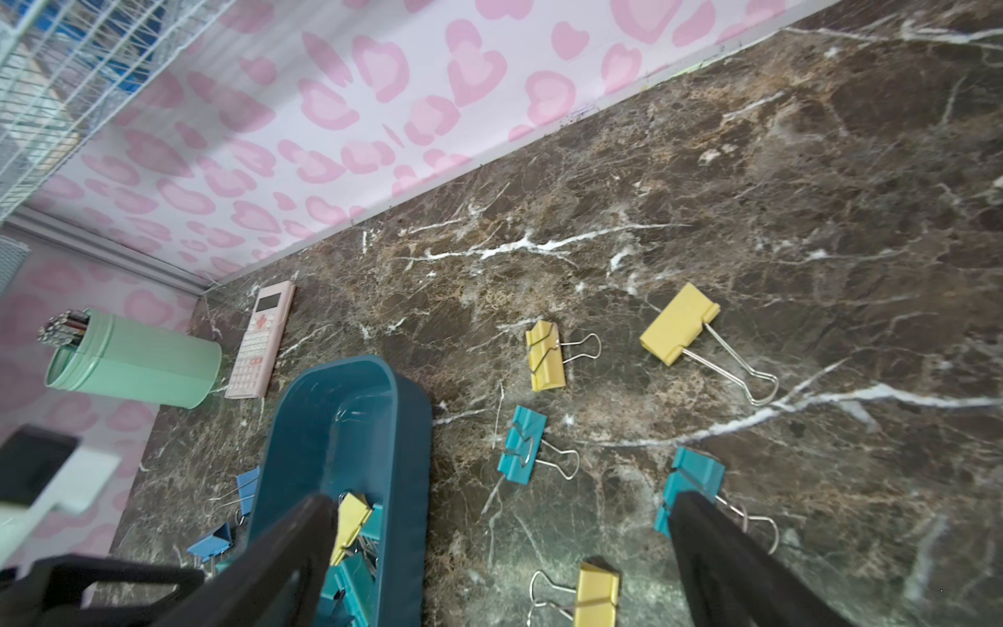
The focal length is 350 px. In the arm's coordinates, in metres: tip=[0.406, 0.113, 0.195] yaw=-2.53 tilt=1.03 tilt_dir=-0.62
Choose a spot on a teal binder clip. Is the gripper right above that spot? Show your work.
Teal binder clip: pixel (524, 440)
Where the gripper would land: (628, 512)
Offset right in the image ≈ -0.065 m
Offset up in the image ≈ 0.045 m
Image right, in the arm's axes = (cos(yaw), sin(yaw)) = (cos(-2.53), sin(-2.53)) = (-0.819, -0.574)
Image up, in the arm's axes = (-sin(yaw), cos(yaw)) = (0.574, -0.819)
Move = offset right × image right + offset up × image up = -0.065 × (-0.819, -0.574) + 0.045 × (0.574, -0.819) = (0.079, 0.000) m
Target = tip + move = (0.406, 0.113) + (0.079, 0.000) = (0.485, 0.113) m
Distance to move = √(0.079² + 0.000²) = 0.079 m
Lined up (within 0.02 m)? 0.079 ≥ 0.02, so no
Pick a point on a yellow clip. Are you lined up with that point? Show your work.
Yellow clip: pixel (691, 310)
Where the gripper would land: (628, 512)
Offset right in the image ≈ 0.065 m
Offset up in the image ≈ 0.118 m
Image right, in the arm's axes = (cos(yaw), sin(yaw)) = (cos(-2.53), sin(-2.53)) = (-0.819, -0.574)
Image up, in the arm's axes = (-sin(yaw), cos(yaw)) = (0.574, -0.819)
Move = offset right × image right + offset up × image up = 0.065 × (-0.819, -0.574) + 0.118 × (0.574, -0.819) = (0.014, -0.134) m
Target = tip + move = (0.406, 0.113) + (0.014, -0.134) = (0.420, -0.021) m
Distance to move = √(0.014² + (-0.134)²) = 0.135 m
Lined up (within 0.02 m)? 0.135 ≥ 0.02, so no
